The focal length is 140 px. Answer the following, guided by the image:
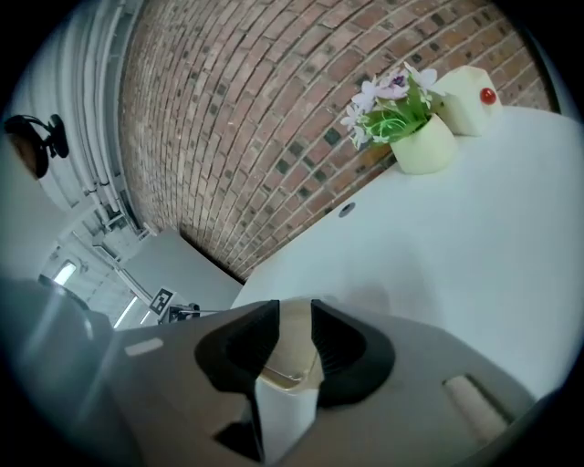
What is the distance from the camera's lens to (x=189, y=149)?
489 millimetres

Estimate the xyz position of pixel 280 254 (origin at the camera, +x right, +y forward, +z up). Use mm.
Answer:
(-49, 614, -96)

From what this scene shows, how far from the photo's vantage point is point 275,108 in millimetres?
323

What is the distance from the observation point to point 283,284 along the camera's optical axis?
1.280 ft

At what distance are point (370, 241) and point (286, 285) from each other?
0.248 meters

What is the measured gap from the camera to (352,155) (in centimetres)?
34.7

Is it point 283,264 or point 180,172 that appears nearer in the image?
point 283,264

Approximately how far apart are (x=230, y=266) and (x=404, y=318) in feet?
3.899

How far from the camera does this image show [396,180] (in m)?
0.250

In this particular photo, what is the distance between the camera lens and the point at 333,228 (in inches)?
14.36

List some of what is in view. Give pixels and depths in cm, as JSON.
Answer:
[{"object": "container", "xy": [294, 351], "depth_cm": 17.1}]

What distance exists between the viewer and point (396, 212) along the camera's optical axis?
0.203 meters

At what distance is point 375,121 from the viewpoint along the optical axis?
0.180 m

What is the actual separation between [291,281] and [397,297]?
0.272m

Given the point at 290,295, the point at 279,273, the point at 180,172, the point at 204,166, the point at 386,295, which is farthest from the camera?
the point at 180,172

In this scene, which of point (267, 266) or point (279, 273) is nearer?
point (279, 273)

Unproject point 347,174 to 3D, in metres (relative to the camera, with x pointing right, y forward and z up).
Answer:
(0.171, 0.387, 0.182)

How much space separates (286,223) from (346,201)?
0.277 m
